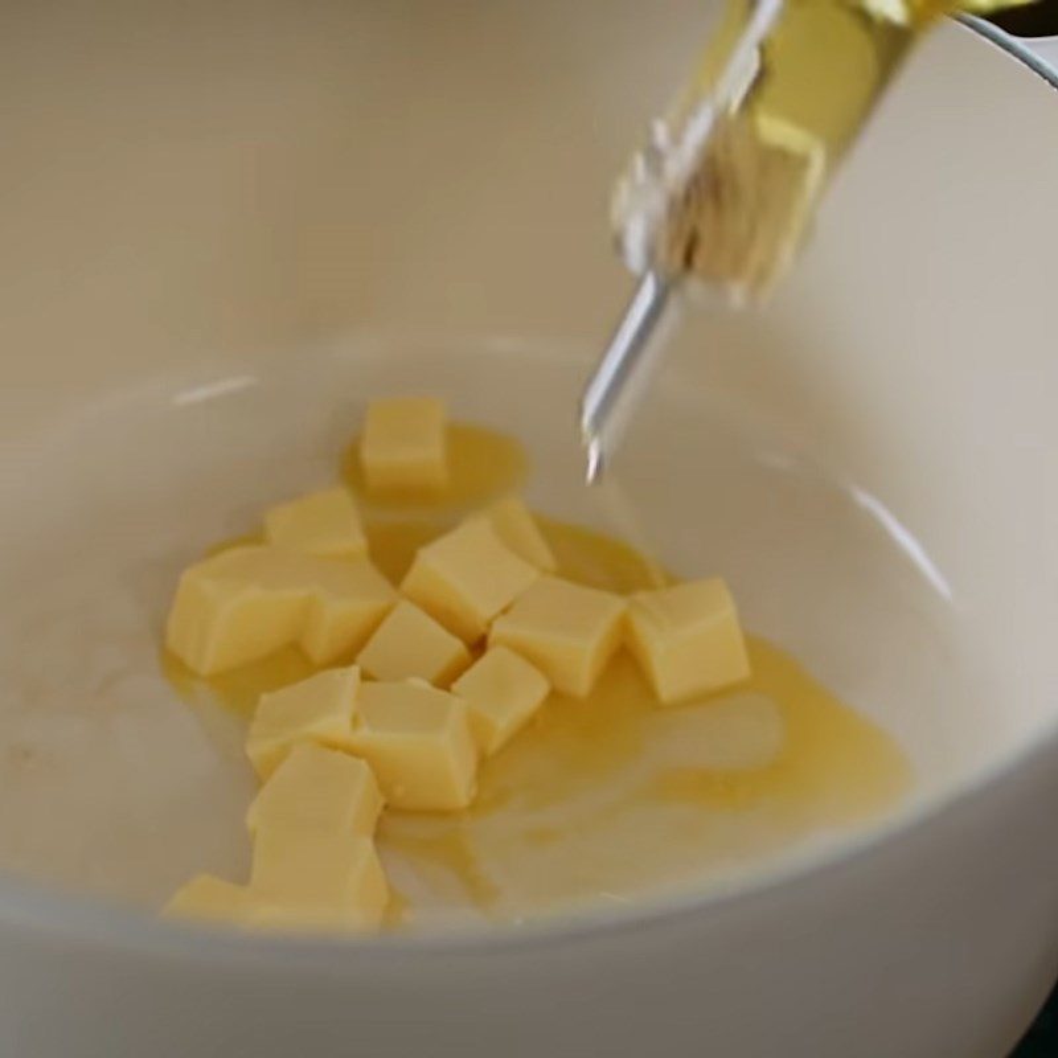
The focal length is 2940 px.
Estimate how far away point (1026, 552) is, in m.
0.50
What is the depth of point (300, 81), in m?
0.54
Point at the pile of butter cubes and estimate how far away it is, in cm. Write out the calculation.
Location: (405, 668)
Endpoints: (171, 902), (718, 581)
Span in pixels = √((718 − 171)² + (902 − 581)²) = 634 px
Physical span ≈ 10.5 cm
Distance = focal length × physical span / span in pixels = 2940 × 10.5 / 634 = 48.7 cm
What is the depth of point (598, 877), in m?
0.45
